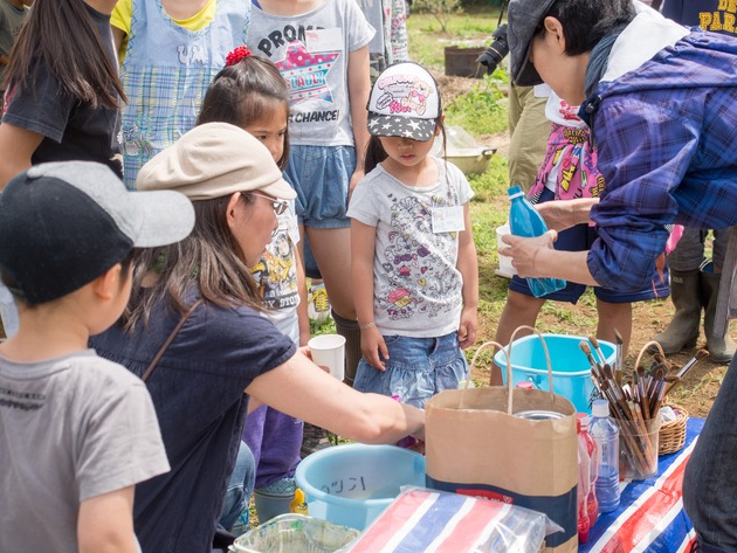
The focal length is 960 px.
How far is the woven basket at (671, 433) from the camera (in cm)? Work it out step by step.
Edges: (675, 404), (671, 454)
Real size ≈ 15.0 cm
Size in pixels = √((675 - 671)² + (454 - 404)²) = 50 px
Depth = focal length × real size / size in pixels = 960 × 15.0 / 50 = 288.0 cm
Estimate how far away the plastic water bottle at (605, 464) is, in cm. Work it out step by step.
Edges: (601, 399), (611, 512)
Real size ≈ 30.5 cm
Size in pixels = √((611 - 601)² + (512 - 399)²) = 113 px
Depth = focal length × real size / size in pixels = 960 × 30.5 / 113 = 259.1 cm
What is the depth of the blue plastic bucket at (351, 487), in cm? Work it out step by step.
Edges: (295, 484), (425, 484)
Real size ≈ 34.1 cm
Size in pixels = 425 - 295 = 130 px
Depth = focal length × real size / size in pixels = 960 × 34.1 / 130 = 251.8 cm
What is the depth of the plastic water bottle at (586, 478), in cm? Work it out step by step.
Edges: (583, 414), (586, 541)
Real size ≈ 32.2 cm
Size in pixels = √((586 - 583)² + (541 - 414)²) = 127 px
Depth = focal length × real size / size in pixels = 960 × 32.2 / 127 = 243.4 cm
